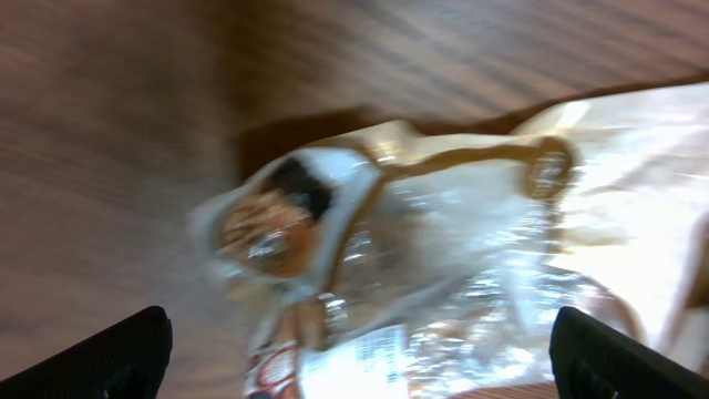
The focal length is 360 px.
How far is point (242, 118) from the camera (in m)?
0.120
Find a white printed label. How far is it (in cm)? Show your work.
Location: (358, 370)
Endpoints: (303, 366), (405, 361)
Size in the image = √((405 - 303)² + (366 - 361)²) = 102 px
Real size ≈ 4.0 cm
Depth = focal length × real size / size in the image = 360 × 4.0 / 102 = 14.1 cm
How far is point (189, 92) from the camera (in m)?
0.115
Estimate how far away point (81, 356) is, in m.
0.065
